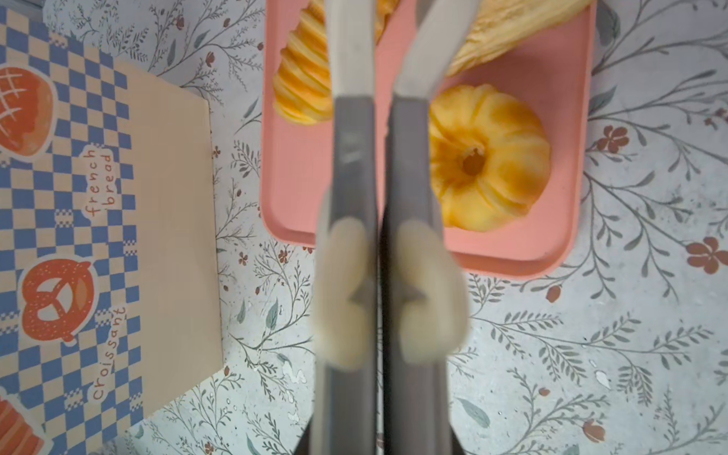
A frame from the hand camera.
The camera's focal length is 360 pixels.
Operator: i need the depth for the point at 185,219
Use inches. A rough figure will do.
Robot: Approximately 14 in.
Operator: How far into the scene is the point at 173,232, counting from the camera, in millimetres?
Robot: Approximately 346 mm.
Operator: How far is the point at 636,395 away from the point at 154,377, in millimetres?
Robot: Approximately 356 mm.
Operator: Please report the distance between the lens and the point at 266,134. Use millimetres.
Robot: Approximately 345 mm.
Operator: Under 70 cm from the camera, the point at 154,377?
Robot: Yes.
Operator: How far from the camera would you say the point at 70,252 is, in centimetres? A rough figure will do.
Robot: Approximately 26 cm.
